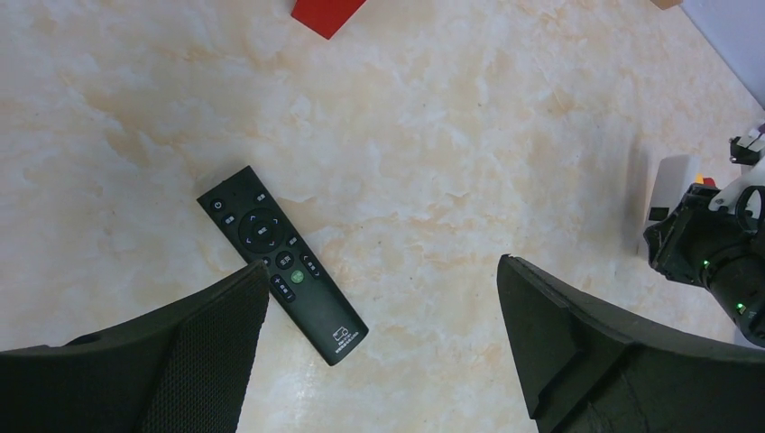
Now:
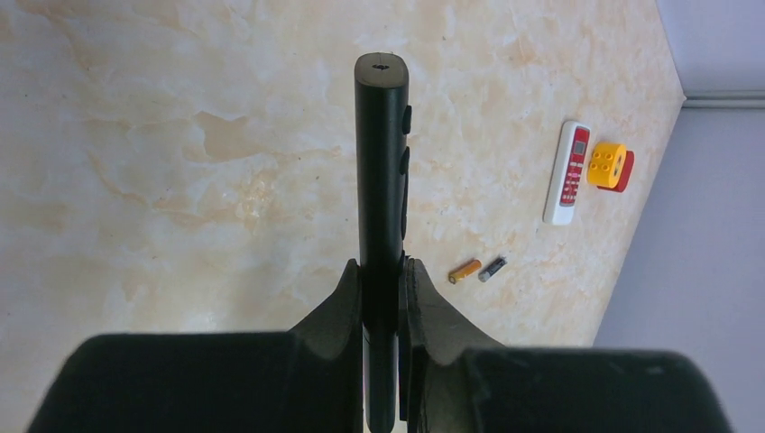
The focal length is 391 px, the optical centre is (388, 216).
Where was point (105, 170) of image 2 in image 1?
[209, 253]
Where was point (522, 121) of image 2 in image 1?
[574, 165]
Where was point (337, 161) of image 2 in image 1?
[396, 225]
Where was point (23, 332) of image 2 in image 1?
hidden
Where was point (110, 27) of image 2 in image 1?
[211, 144]
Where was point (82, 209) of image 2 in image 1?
[193, 286]
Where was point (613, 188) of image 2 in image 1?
hidden
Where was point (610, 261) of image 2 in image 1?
hidden
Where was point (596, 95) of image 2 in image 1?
[653, 128]
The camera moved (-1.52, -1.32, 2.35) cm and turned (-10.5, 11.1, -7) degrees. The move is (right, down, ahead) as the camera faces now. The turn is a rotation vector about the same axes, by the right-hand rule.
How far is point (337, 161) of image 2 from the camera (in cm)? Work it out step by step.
Same point in image 1: (396, 225)
Lens distortion: small
Without the rotation = (396, 225) rotated by (10.5, -11.1, 7) degrees = (322, 149)
Shift in x = 322 - 337 = -15 px
Pixels from centre = 322 - 388 = -66 px
Depth = (focal length × move right - pixels from centre × move ahead) / shift = (391 × (-1.52) - (-66) × 2.35) / (-15) = (-594.32 - (-155.1)) / (-15) = -439.22 / (-15) = 29.3 cm
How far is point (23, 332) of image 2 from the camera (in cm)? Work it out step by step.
Same point in image 1: hidden, so can't triangulate
Estimated depth ≈ 19.5 cm
